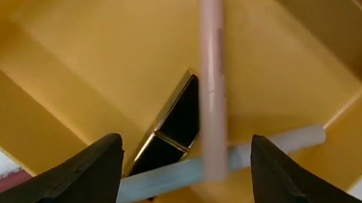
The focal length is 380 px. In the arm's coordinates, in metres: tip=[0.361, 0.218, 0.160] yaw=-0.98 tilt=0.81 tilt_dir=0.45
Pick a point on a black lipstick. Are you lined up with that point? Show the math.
Black lipstick: at (173, 124)
Where the gripper would land, going straight down: (175, 123)
Error right in the image ~ -0.001 m
Error up in the image ~ -0.002 m
Image right, in the arm's axes = (cos(yaw), sin(yaw)) = (cos(-0.98), sin(-0.98)) = (0.557, -0.830)
Image up, in the arm's axes = (-sin(yaw), cos(yaw)) = (0.830, 0.557)
Move = error right * image right + error up * image up = -0.001 * (0.557, -0.830) + (-0.002) * (0.830, 0.557) = (-0.002, 0.000) m
Goal = tip + move = (0.361, 0.218) + (-0.002, 0.000) = (0.359, 0.218) m
Length of the move = sqrt((-0.002)**2 + 0.000**2) = 0.002 m
Lined up (within 0.02 m)? 0.002 < 0.02, so yes
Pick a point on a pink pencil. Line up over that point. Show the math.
Pink pencil: at (212, 59)
Where the gripper would land, going straight down: (175, 123)
Error right in the image ~ 0.019 m
Error up in the image ~ 0.033 m
Image right, in the arm's axes = (cos(yaw), sin(yaw)) = (cos(-0.98), sin(-0.98)) = (0.557, -0.830)
Image up, in the arm's axes = (-sin(yaw), cos(yaw)) = (0.830, 0.557)
Move = error right * image right + error up * image up = 0.019 * (0.557, -0.830) + 0.033 * (0.830, 0.557) = (0.038, 0.003) m
Goal = tip + move = (0.361, 0.218) + (0.038, 0.003) = (0.399, 0.221) m
Length of the move = sqrt(0.038**2 + 0.003**2) = 0.038 m
Lined up already (within 0.02 m)? 0.038 >= 0.02, so no
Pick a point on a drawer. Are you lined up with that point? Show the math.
Drawer: at (90, 30)
Where the gripper would land, going straight down: (175, 123)
Error right in the image ~ -0.046 m
Error up in the image ~ 0.050 m
Image right, in the arm's axes = (cos(yaw), sin(yaw)) = (cos(-0.98), sin(-0.98)) = (0.557, -0.830)
Image up, in the arm's axes = (-sin(yaw), cos(yaw)) = (0.830, 0.557)
Move = error right * image right + error up * image up = -0.046 * (0.557, -0.830) + 0.050 * (0.830, 0.557) = (0.016, 0.066) m
Goal = tip + move = (0.361, 0.218) + (0.016, 0.066) = (0.377, 0.284) m
Length of the move = sqrt(0.016**2 + 0.066**2) = 0.068 m
Lined up (within 0.02 m)? 0.068 >= 0.02, so no
